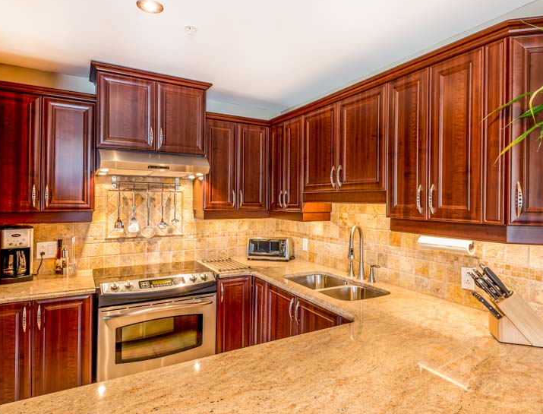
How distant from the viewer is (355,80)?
2.82 meters

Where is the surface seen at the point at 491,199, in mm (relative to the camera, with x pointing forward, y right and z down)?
(1542, 978, -34)

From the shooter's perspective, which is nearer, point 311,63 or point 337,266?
point 311,63

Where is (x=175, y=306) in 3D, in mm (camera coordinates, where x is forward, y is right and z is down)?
(2679, -732, 755)

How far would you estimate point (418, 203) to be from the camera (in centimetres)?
189

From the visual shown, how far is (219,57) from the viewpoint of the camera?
244cm

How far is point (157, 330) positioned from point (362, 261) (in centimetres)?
162

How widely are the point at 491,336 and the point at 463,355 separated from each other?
0.30m

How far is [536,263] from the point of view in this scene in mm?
1675

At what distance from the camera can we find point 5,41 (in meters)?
2.24

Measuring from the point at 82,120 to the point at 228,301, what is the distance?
1819 mm

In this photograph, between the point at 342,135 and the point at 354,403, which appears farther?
the point at 342,135

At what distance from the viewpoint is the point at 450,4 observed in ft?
5.62

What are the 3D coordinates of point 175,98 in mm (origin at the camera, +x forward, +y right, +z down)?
(2852, -783, -884)

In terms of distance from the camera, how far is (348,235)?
2911mm

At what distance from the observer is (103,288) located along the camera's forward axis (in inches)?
96.7

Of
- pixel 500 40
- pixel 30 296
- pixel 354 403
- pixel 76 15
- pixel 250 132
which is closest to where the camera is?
pixel 354 403

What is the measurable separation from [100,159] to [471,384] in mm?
2537

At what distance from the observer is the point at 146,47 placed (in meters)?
2.30

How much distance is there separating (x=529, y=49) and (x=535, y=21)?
11cm

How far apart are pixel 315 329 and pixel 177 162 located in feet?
5.38

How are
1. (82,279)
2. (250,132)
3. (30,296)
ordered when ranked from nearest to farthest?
(30,296), (82,279), (250,132)

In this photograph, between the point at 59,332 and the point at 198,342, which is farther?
the point at 198,342
